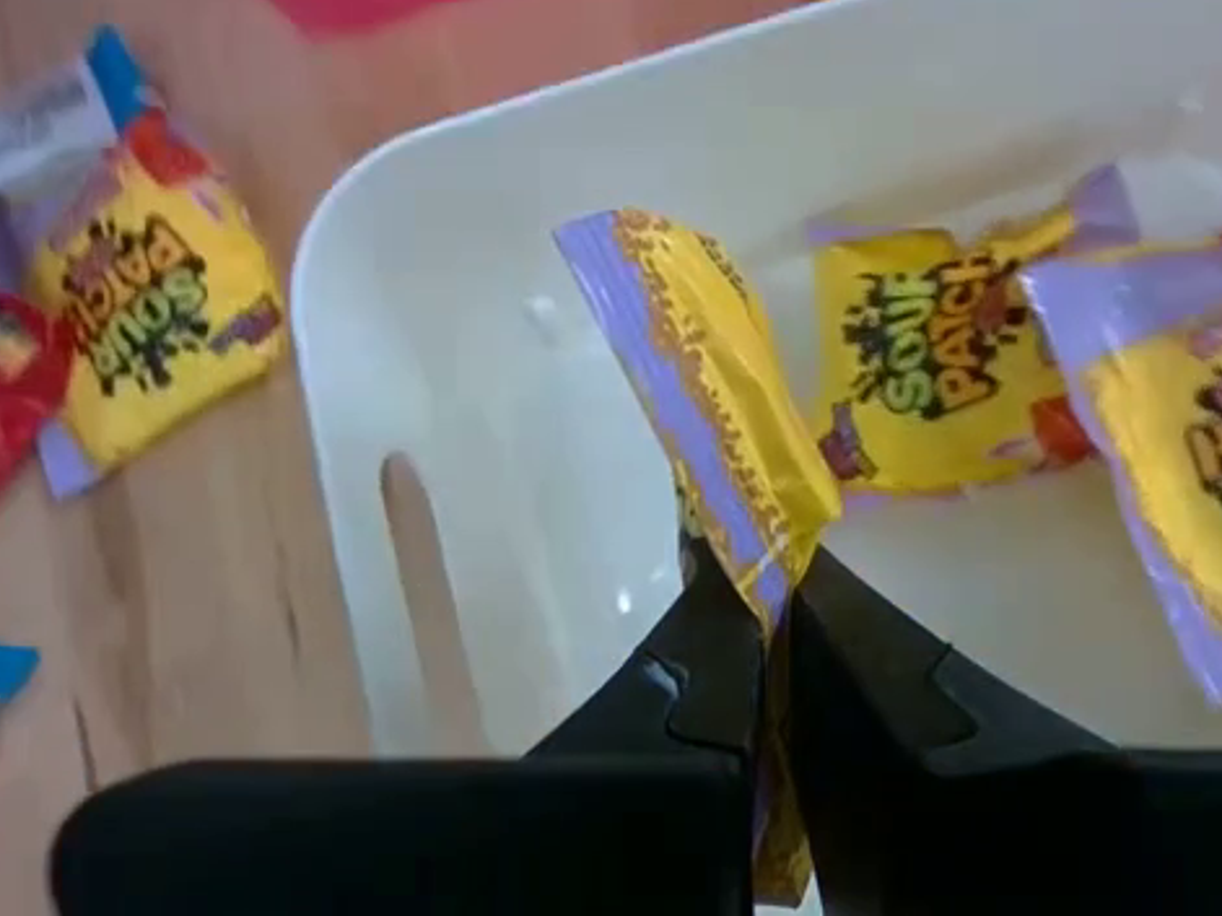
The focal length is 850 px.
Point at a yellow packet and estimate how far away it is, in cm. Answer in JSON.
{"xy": [149, 258], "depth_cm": 19.5}
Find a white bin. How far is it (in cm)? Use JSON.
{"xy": [909, 99], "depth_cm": 14.7}
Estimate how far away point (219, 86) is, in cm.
22.4
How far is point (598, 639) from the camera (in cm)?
18.4
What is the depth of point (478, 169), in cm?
13.2
